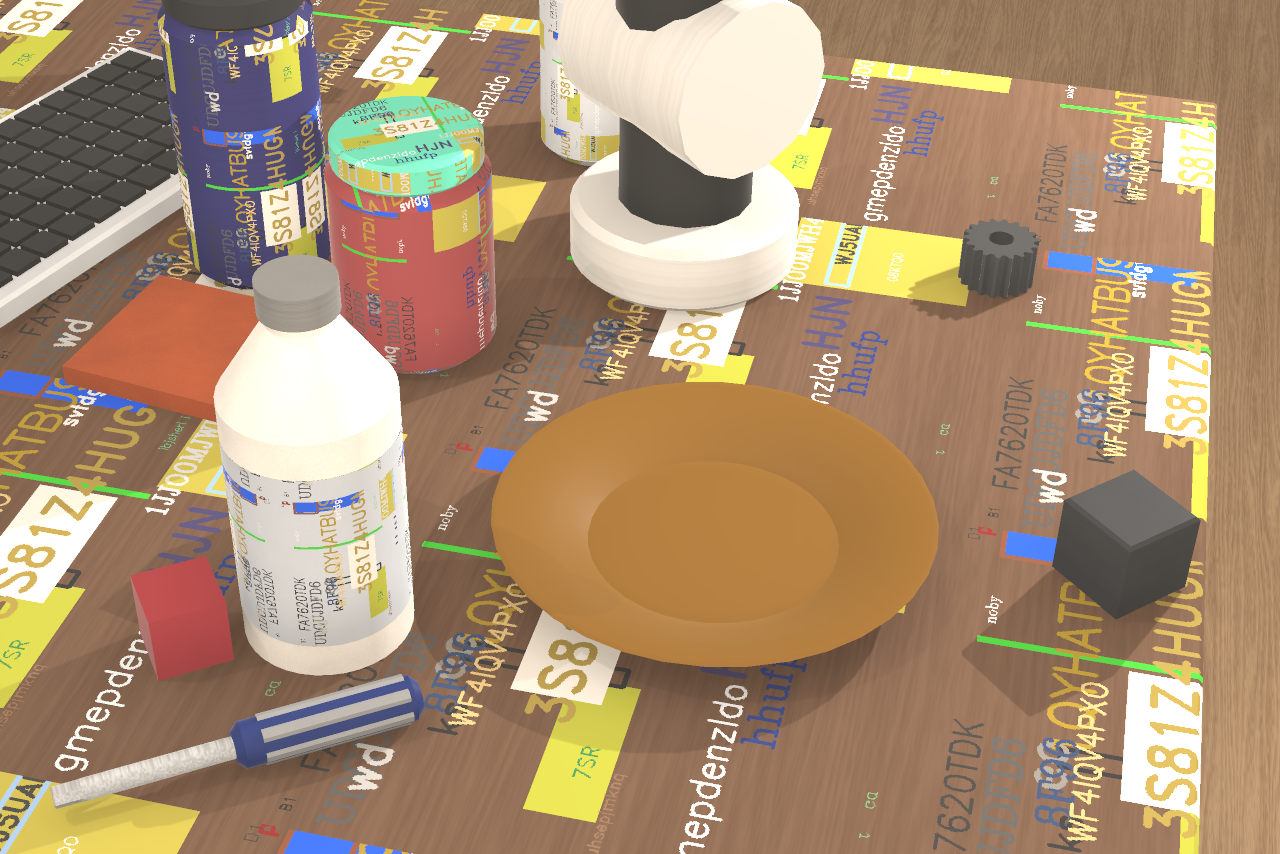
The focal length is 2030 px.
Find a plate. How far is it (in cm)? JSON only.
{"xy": [714, 524], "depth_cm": 84.8}
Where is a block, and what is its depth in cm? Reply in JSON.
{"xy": [1125, 543], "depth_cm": 79.0}
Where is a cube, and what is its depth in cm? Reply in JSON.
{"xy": [182, 617], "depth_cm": 76.1}
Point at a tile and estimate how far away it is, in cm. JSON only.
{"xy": [167, 347], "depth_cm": 93.4}
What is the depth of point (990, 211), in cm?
106.3
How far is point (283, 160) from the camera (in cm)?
94.9
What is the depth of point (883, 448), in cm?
86.9
